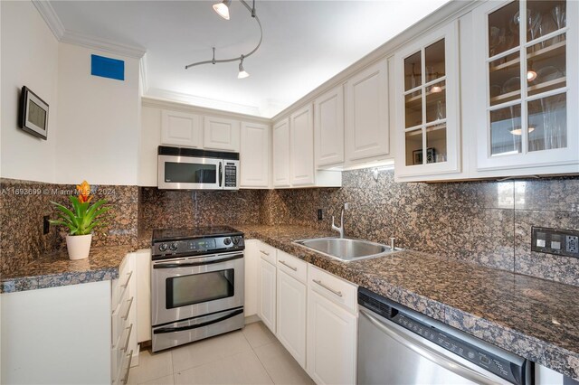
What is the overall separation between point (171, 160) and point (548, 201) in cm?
273

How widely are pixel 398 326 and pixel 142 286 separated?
197cm

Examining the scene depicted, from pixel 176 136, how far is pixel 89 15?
43.7 inches

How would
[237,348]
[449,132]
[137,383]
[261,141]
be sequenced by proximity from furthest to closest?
[261,141] → [237,348] → [137,383] → [449,132]

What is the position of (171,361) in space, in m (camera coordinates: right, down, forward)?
(-0.95, 1.36, 1.99)

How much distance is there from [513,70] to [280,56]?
158cm

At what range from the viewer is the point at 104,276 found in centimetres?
133

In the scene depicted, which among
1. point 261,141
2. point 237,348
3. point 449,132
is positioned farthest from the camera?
point 261,141

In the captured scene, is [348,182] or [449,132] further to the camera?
[348,182]

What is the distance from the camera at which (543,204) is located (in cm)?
115

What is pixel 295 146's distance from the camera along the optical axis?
2.56 meters

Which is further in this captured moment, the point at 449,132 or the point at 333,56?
the point at 333,56

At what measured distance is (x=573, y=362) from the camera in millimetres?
625

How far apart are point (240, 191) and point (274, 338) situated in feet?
5.76

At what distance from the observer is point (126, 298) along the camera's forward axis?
177cm

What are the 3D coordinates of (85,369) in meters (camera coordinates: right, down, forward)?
(-1.06, 0.92, 1.29)

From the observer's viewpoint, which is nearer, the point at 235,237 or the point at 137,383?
the point at 137,383

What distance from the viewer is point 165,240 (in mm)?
2076

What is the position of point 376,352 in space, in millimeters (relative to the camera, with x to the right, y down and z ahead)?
(407, 744, 1157)

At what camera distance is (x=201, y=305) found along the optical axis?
87.6 inches

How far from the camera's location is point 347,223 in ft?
7.49

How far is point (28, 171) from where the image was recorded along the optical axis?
56.2 inches

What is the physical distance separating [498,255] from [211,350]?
2208 mm
